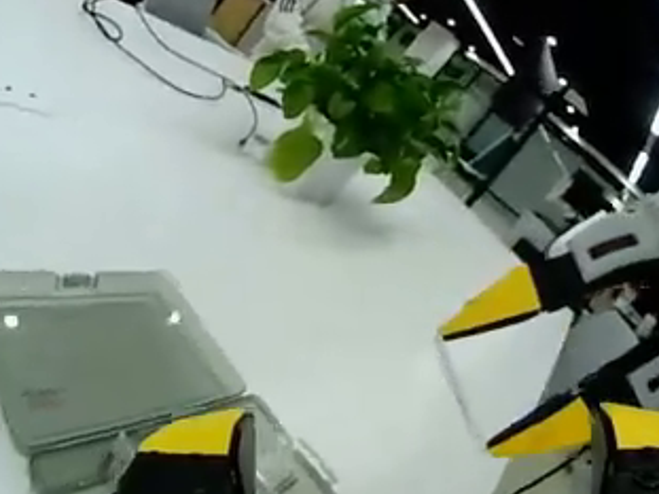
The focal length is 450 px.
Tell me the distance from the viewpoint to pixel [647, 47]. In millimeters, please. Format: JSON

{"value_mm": 3041}

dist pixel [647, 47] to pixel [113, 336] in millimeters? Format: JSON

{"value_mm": 4514}

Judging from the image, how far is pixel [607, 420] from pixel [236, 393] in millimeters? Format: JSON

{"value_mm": 231}

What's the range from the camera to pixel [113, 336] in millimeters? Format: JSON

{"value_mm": 261}

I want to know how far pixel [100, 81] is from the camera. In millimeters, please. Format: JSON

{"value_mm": 540}

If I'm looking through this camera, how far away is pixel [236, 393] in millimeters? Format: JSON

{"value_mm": 273}

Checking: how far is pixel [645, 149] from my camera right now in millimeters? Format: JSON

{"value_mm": 4180}

